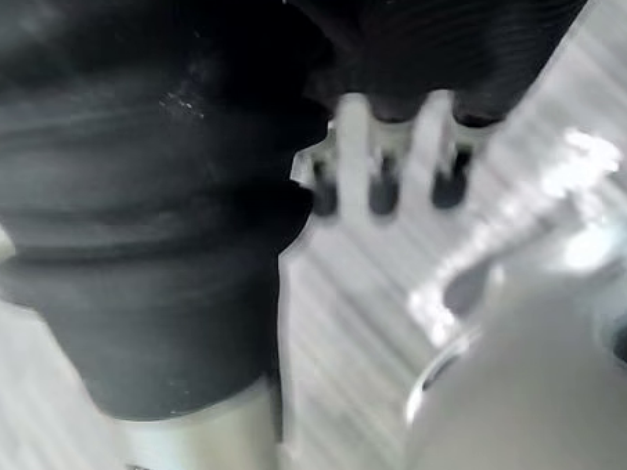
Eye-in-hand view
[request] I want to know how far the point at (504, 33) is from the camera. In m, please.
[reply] 0.089 metres
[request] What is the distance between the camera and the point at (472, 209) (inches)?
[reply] 21.3 inches
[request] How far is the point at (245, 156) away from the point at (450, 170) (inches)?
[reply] 5.0 inches
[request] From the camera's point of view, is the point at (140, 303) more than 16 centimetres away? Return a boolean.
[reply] false
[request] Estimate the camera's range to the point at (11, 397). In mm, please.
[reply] 851 millimetres
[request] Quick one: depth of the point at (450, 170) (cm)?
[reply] 17.3 centimetres
